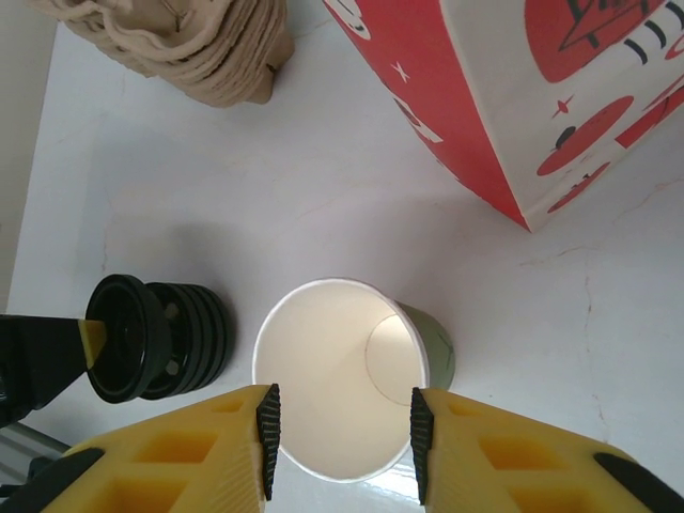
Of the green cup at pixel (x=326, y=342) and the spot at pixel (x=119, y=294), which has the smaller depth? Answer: The green cup at pixel (x=326, y=342).
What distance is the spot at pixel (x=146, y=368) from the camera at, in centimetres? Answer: 28.2cm.
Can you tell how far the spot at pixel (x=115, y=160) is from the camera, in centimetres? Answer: 47.6cm.
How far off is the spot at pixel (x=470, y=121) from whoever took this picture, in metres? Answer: 0.112m.
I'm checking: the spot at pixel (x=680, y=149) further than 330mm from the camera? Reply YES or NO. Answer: NO.
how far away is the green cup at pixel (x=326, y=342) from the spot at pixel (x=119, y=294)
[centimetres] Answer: 16.3cm.
